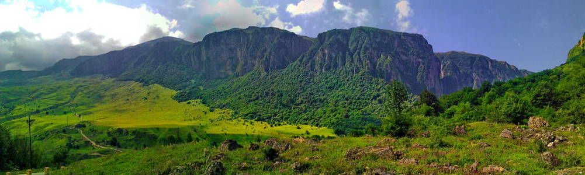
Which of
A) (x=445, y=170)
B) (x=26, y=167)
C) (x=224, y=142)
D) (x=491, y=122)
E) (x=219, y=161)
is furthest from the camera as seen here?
(x=26, y=167)

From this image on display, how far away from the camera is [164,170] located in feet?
77.0

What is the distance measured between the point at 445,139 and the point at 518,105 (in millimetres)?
26903

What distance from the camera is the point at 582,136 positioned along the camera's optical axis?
25406mm

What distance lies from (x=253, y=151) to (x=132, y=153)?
20302 mm

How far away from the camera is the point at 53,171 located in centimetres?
3228

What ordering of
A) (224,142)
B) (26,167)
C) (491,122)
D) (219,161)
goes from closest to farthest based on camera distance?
1. (219,161)
2. (224,142)
3. (491,122)
4. (26,167)

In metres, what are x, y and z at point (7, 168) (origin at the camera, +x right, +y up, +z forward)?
(-50.39, -14.33, 44.03)

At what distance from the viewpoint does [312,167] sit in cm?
1991

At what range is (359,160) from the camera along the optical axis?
2209cm

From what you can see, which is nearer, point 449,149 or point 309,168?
point 309,168

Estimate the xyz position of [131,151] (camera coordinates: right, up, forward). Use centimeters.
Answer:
(-2483, -985, 3828)

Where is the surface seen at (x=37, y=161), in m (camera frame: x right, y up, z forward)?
(-70.53, -20.42, 68.69)

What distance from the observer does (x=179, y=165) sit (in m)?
22.9

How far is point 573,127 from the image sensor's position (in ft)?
100

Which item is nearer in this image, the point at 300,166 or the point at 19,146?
the point at 300,166

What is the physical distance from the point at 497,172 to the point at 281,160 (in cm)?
1602

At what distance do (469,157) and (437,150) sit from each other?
471 centimetres

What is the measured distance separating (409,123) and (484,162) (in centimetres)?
1884

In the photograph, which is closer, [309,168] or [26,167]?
[309,168]

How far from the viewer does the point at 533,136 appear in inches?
1127

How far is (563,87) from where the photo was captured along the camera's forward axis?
57.1m

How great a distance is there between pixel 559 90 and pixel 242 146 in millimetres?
73594
